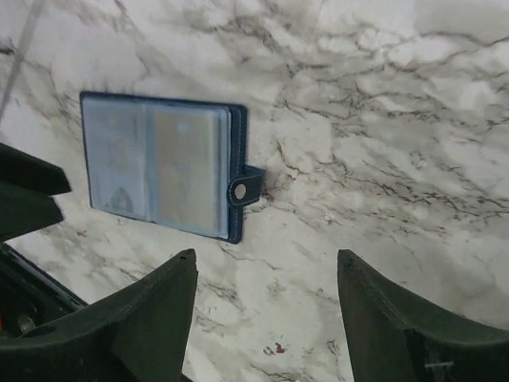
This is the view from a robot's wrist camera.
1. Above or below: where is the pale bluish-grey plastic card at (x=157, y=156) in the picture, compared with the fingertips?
In the picture, the pale bluish-grey plastic card at (x=157, y=156) is above the fingertips.
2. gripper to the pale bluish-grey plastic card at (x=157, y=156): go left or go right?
Looks like left.
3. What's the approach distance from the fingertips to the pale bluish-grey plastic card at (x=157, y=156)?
136 millimeters from the fingertips.
